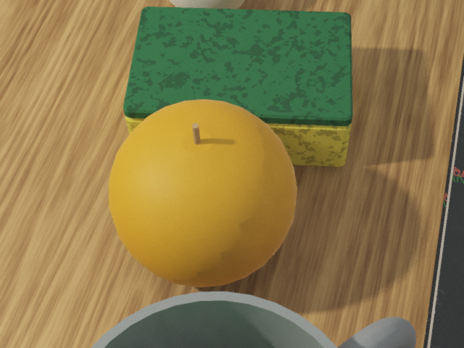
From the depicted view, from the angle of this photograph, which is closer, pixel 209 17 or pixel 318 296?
pixel 318 296

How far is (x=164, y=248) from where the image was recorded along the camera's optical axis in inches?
11.69

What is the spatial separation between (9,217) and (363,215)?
0.17m

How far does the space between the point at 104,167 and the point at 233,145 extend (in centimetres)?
10.4

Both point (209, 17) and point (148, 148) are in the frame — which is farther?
point (209, 17)

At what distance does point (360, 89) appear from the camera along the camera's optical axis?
1.321 feet

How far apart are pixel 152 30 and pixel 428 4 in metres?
0.16

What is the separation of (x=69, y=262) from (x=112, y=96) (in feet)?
0.32

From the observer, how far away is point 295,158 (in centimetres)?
37.1

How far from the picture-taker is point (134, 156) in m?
0.30

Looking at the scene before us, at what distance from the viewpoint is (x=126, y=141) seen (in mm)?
315

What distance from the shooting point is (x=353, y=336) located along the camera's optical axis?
0.792 ft

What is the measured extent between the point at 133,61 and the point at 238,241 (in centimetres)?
11.6

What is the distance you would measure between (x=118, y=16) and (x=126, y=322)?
0.811 ft

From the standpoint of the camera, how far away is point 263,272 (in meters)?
0.35

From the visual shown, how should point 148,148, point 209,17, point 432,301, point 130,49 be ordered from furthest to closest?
point 130,49, point 209,17, point 432,301, point 148,148

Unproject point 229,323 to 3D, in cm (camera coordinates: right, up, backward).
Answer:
(-0.1, -4.8, -24.8)

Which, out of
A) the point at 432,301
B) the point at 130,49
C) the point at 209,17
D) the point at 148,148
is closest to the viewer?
the point at 148,148

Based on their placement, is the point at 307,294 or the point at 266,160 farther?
the point at 307,294

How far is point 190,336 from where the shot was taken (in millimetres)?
255

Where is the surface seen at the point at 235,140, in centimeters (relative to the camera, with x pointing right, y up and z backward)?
(0.1, 1.3, -30.0)

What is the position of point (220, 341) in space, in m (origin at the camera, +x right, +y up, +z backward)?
(-0.004, -0.056, -0.261)

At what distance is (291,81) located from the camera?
1.170ft
